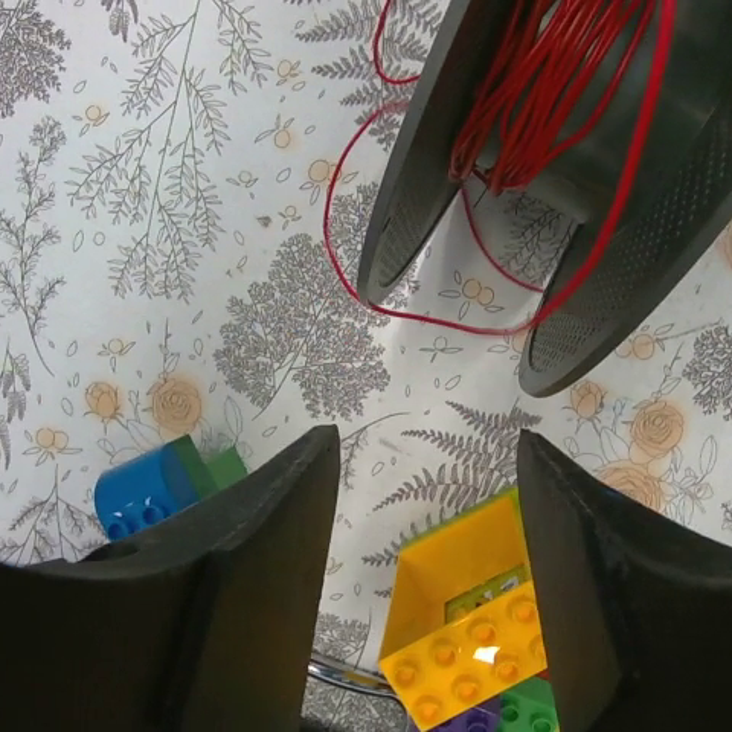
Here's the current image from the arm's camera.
Please report the distance between the fingertips and the spool at pixel <725, 128>. No need to be exact.
Answer:
It measures 105 millimeters.
